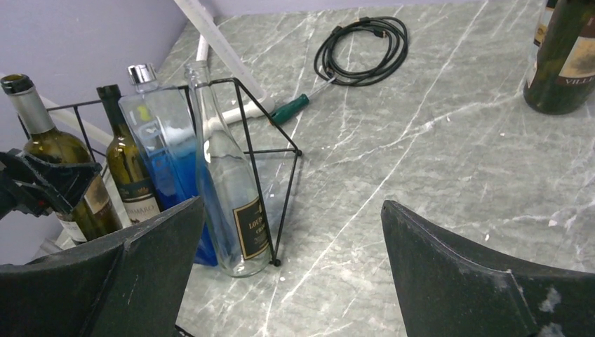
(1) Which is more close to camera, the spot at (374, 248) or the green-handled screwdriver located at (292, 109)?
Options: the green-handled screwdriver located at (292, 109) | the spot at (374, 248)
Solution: the spot at (374, 248)
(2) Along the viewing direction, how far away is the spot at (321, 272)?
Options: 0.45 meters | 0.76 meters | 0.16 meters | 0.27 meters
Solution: 0.45 meters
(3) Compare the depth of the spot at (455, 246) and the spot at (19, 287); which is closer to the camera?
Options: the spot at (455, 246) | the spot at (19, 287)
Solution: the spot at (19, 287)
